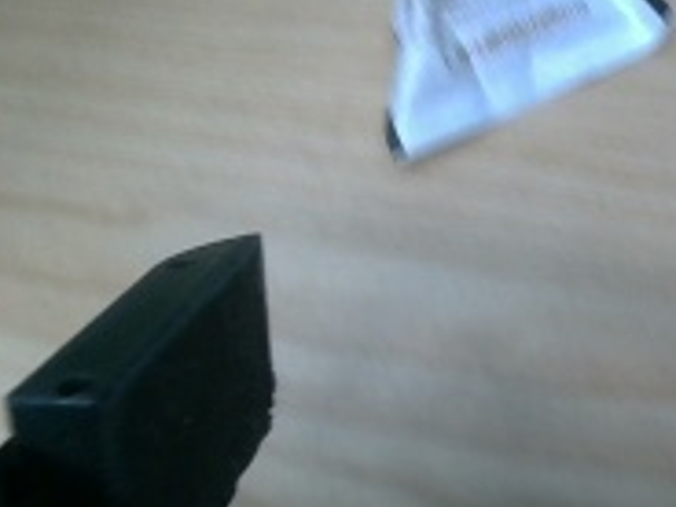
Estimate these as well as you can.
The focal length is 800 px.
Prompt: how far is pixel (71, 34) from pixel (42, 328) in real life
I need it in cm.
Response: 7.6 centimeters

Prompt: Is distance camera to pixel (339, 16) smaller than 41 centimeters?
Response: yes

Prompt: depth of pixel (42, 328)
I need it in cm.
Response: 15.4 centimeters

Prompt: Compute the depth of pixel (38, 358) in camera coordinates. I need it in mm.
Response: 151 millimeters

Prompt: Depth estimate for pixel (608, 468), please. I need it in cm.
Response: 11.6 centimeters

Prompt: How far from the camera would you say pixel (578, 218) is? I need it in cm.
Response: 13.9 centimeters

